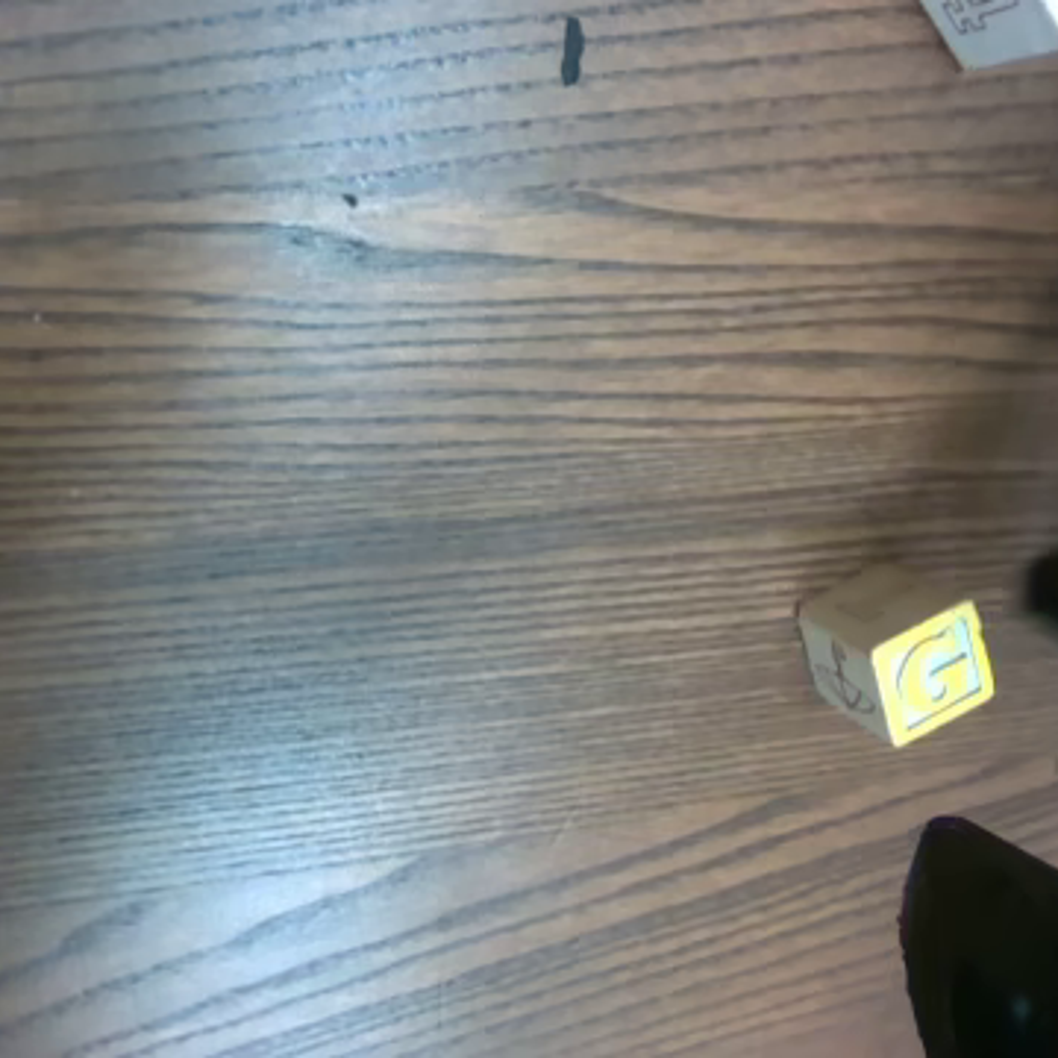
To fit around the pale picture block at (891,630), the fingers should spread 44 mm.
